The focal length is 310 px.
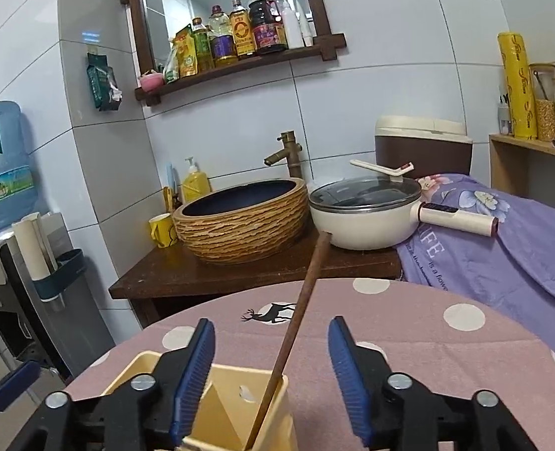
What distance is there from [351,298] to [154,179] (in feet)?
2.947

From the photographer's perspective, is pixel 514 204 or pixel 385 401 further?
pixel 514 204

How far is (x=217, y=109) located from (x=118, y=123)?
14.09 inches

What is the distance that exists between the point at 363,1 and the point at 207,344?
45.02 inches

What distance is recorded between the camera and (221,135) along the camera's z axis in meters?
1.065

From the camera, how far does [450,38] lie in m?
0.813

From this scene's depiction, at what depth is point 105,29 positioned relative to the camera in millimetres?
817

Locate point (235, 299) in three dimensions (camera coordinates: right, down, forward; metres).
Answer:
(-0.086, 0.151, 0.609)

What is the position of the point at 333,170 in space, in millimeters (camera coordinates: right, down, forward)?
(195, -192, 1051)

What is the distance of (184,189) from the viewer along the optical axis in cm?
107.2

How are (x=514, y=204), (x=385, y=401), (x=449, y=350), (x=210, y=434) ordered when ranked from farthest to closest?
(x=514, y=204) > (x=449, y=350) > (x=210, y=434) > (x=385, y=401)

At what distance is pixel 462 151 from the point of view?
0.741 m

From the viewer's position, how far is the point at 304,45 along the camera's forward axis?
33.62 inches

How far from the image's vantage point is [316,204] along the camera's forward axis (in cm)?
69.8

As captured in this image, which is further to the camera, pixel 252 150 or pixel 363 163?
pixel 252 150

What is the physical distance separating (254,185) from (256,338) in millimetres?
621

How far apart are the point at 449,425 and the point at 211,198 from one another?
38.22 inches

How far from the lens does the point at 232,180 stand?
1.116m

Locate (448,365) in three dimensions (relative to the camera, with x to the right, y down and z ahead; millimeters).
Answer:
(224, 177, 321)

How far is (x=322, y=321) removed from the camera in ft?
1.583

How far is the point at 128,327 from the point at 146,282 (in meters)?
0.281

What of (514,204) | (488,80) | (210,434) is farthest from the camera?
(488,80)
